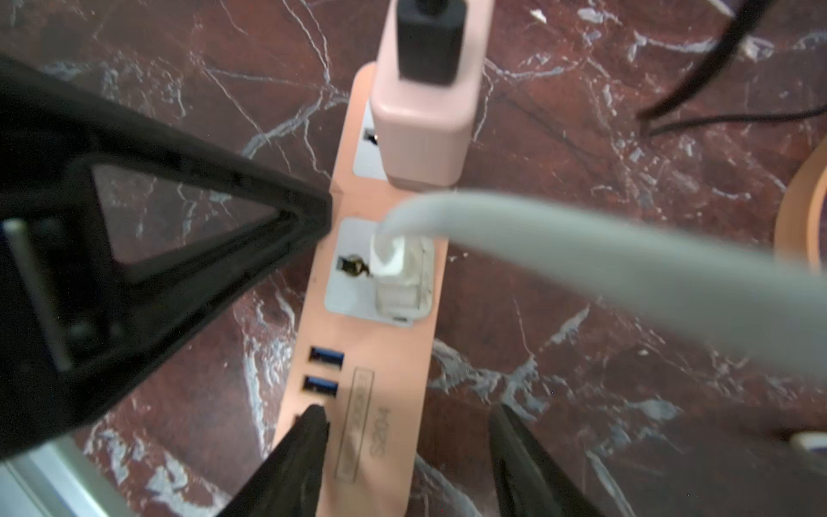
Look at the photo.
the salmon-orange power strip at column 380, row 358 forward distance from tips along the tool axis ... 14 millimeters
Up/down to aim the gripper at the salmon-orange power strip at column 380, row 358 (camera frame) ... up
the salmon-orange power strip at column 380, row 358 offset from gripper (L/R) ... 10 millimeters to the left
